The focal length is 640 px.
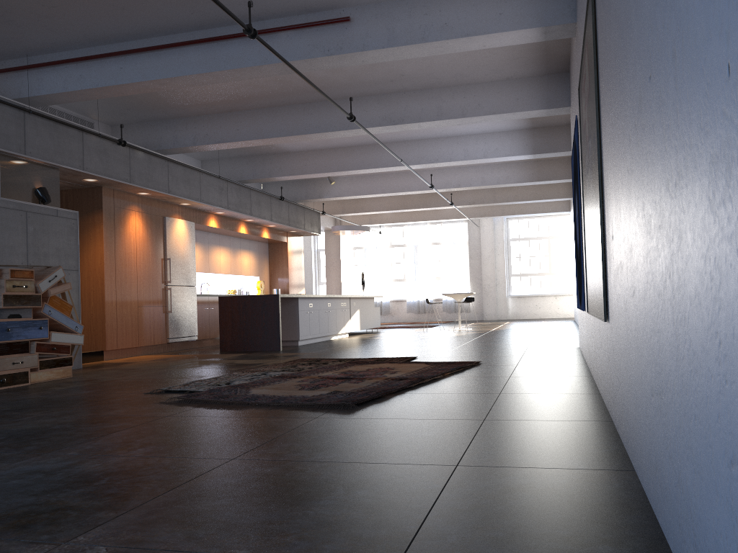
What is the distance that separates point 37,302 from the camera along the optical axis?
276 inches

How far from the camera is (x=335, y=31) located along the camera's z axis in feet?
22.9

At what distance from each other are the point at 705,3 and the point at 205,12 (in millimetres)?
6792

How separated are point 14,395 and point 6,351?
1.00 metres

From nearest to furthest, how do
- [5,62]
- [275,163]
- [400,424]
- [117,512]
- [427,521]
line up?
[427,521] < [117,512] < [400,424] < [5,62] < [275,163]

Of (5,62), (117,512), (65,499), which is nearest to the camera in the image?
(117,512)

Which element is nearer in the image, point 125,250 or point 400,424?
point 400,424

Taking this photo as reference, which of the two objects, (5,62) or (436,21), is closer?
(436,21)

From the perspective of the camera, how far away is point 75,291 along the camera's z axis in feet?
28.3

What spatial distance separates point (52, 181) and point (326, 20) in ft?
14.3

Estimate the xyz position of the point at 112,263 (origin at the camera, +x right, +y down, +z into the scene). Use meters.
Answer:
(-4.49, -0.43, 10.08)

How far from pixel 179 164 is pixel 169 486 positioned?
9.44 metres

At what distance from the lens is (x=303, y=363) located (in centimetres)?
797

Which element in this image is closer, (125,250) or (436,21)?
(436,21)

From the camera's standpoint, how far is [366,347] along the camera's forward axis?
10906mm

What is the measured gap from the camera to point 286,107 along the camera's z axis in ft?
33.5

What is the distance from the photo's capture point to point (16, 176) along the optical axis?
7893mm

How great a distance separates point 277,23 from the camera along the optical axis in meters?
7.14

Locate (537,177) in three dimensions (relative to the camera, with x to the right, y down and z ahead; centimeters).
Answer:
(330, -264, 1493)

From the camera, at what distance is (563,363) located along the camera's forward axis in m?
7.14

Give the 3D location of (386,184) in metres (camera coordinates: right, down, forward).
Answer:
(-0.24, -2.62, 15.81)

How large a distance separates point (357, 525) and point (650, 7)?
6.00 ft

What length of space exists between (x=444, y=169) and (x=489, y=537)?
1402cm
